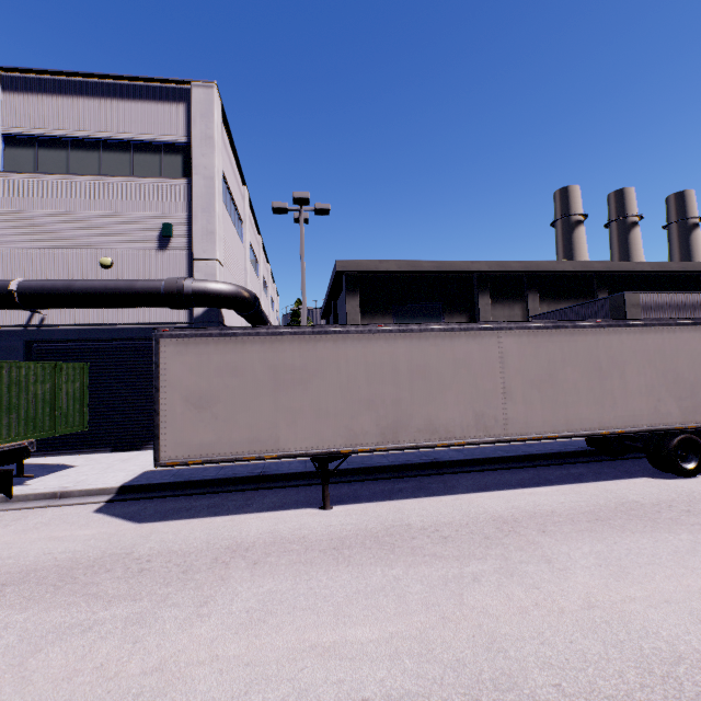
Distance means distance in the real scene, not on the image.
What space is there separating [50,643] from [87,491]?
599 cm

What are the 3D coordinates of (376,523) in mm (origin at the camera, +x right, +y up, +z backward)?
(508, -3405, -6918)

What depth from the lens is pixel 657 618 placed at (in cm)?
405

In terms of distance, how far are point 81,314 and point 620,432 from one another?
705 inches

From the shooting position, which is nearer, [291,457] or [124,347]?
[291,457]

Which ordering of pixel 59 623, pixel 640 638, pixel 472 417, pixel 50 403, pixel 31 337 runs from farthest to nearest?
pixel 31 337 → pixel 50 403 → pixel 472 417 → pixel 59 623 → pixel 640 638

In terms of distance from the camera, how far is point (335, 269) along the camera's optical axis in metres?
24.7

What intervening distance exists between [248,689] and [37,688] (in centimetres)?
210

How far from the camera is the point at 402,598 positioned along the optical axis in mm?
4586

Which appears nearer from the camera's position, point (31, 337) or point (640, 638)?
point (640, 638)

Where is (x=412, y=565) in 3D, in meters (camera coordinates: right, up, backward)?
(0.94, -3.29, -5.35)

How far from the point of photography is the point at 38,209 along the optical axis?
44.2ft

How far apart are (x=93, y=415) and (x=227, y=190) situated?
12209mm

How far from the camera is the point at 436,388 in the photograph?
803 centimetres

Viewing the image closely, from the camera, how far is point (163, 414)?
284 inches

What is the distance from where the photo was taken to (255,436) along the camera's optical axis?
7418 mm

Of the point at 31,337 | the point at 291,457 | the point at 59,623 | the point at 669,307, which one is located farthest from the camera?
the point at 669,307

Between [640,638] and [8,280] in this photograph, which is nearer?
[640,638]

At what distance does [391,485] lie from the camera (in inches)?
360

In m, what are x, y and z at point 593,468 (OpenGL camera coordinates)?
(6.91, -3.35, -9.98)

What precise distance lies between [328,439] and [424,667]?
14.6 ft

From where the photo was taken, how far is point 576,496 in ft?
25.8

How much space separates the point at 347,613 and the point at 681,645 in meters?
3.56
